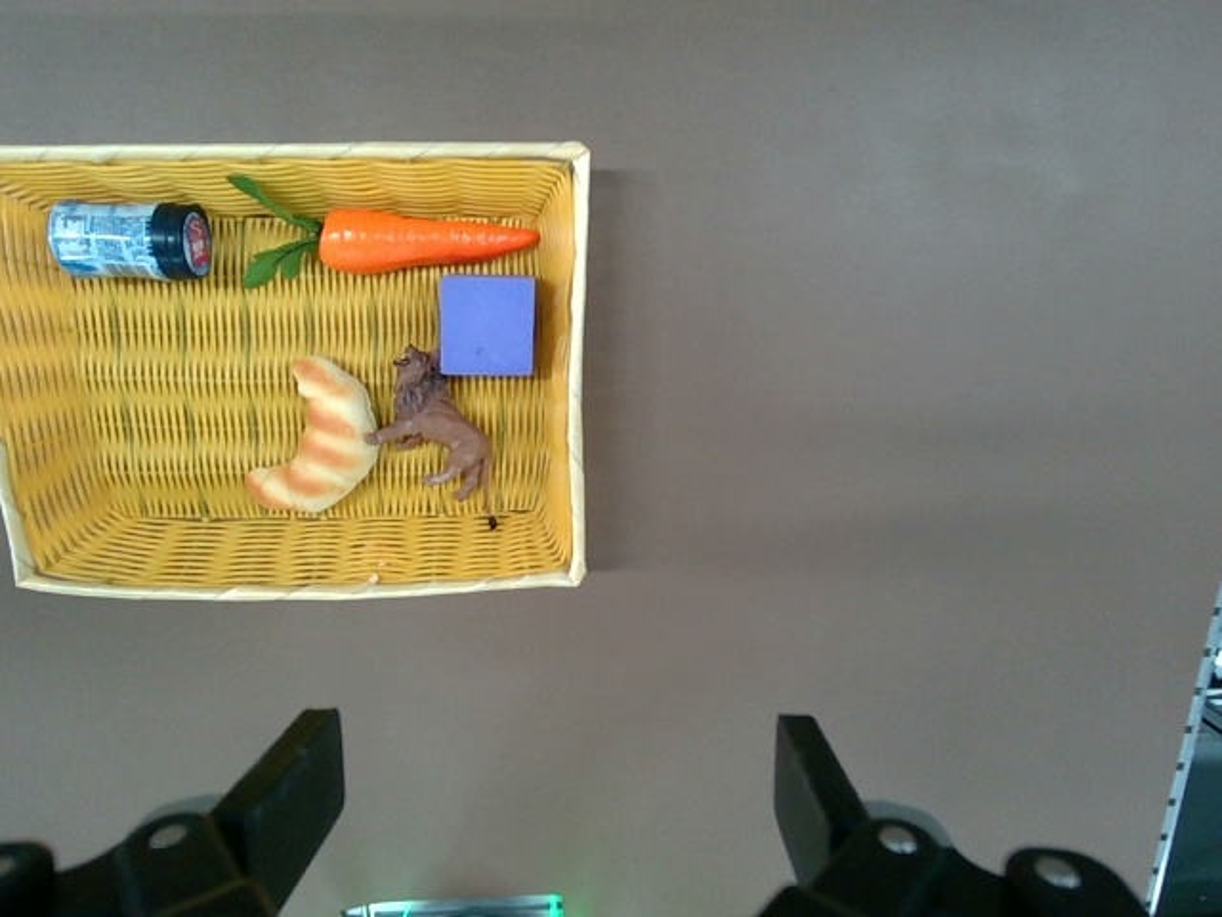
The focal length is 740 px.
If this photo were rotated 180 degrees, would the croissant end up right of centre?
yes
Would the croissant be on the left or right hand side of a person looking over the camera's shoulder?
left
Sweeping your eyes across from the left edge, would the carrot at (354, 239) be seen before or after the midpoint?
before
